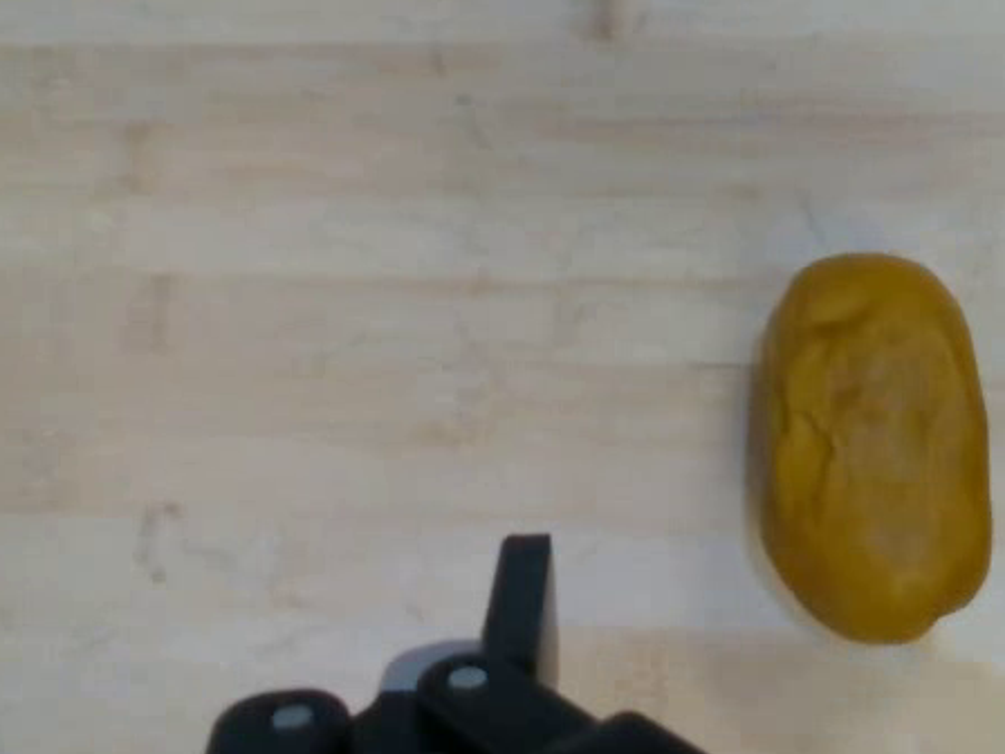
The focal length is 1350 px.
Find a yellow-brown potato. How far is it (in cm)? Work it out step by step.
Pixel: (869, 382)
Edges: (858, 257), (885, 639)
Apparent span = √((885 - 858)² + (639 - 257)²) = 383 px
Actual span ≈ 9.1 cm
Distance = focal length × actual span / apparent span = 1350 × 9.1 / 383 = 32.1 cm
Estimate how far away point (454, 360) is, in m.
0.39
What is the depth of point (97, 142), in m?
0.42
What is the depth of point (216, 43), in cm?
42.5
